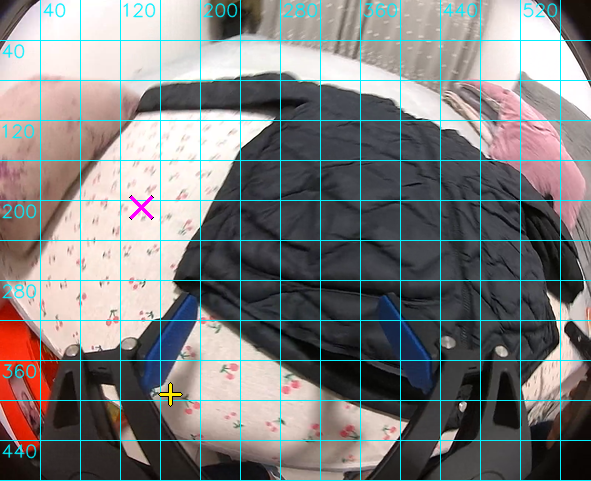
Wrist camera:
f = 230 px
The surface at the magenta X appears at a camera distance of 24.7 cm.
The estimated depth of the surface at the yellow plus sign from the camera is 13.9 cm.
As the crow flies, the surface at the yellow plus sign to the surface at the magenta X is 22.2 cm.
